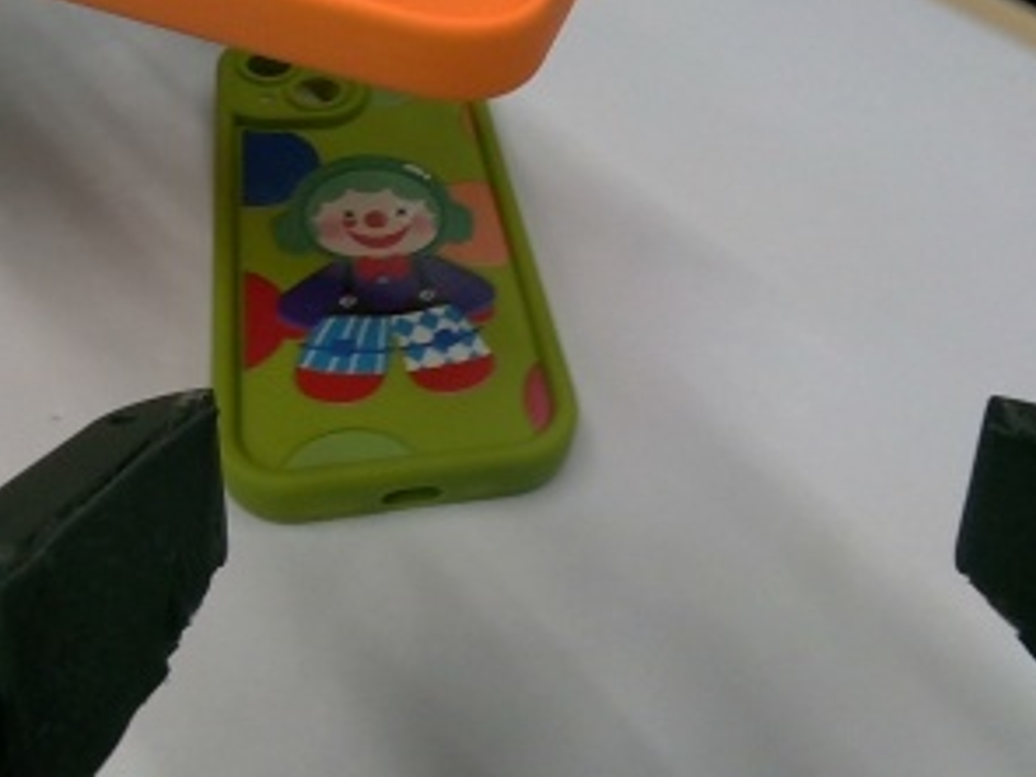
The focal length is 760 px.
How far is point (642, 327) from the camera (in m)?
0.195
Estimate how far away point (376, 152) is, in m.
0.205
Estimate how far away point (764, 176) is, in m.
0.238
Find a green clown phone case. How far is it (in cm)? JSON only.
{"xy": [393, 383], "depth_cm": 16.3}
